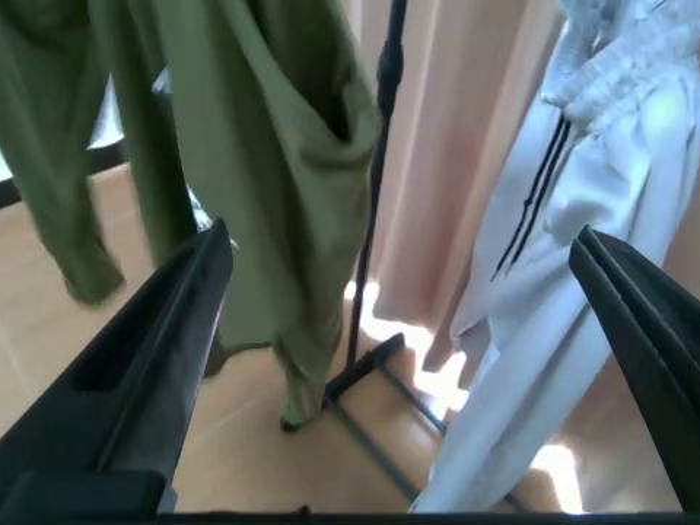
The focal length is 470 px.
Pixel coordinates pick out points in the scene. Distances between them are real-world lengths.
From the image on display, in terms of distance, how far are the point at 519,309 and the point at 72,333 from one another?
1.221m

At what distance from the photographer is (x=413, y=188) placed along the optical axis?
90.9 cm

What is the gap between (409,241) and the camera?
1.004 meters

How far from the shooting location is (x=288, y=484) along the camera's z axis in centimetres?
100.5

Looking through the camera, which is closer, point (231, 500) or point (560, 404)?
point (560, 404)

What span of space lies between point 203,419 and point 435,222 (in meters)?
0.694

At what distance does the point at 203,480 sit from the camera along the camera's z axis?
39.84 inches

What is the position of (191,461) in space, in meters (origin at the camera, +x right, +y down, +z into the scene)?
(-0.346, 0.436, 1.042)

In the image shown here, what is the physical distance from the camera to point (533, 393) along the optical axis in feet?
1.391

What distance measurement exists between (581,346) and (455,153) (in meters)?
0.574

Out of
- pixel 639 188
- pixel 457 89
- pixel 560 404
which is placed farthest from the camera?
pixel 457 89

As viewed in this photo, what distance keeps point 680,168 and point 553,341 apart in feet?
0.515

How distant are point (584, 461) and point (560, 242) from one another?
85.5 cm

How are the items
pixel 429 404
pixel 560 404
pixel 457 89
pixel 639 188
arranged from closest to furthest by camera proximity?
pixel 639 188 < pixel 560 404 < pixel 457 89 < pixel 429 404

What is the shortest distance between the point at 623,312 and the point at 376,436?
1024 millimetres

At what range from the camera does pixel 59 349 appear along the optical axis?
48.02 inches

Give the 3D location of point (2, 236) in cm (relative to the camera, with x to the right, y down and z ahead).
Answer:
(-105.8, -7.8, 146.3)

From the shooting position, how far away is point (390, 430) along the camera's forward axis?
3.531 feet

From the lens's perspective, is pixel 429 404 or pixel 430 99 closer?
pixel 430 99

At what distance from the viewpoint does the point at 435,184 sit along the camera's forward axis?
0.910m

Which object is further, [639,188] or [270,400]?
[270,400]

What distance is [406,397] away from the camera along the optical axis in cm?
112.4

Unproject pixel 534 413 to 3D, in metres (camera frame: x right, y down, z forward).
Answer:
(0.178, 0.146, 0.448)
